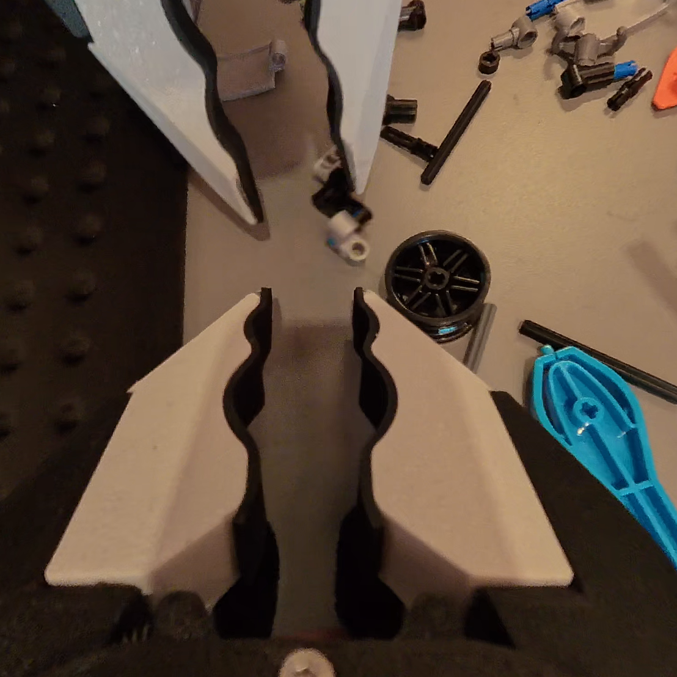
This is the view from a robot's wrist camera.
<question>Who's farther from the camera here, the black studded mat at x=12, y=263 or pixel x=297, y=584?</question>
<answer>the black studded mat at x=12, y=263</answer>
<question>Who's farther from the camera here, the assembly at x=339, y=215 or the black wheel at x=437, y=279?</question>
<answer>the assembly</answer>
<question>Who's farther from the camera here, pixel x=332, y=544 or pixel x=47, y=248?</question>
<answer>pixel x=47, y=248</answer>
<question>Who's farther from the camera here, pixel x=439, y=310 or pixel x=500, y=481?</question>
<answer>pixel x=439, y=310</answer>
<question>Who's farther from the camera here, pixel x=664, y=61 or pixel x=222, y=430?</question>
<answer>pixel x=664, y=61</answer>
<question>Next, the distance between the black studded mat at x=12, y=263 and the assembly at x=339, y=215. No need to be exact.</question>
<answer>about 12 cm</answer>
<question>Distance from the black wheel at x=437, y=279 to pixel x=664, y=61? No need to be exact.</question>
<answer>about 12 cm</answer>
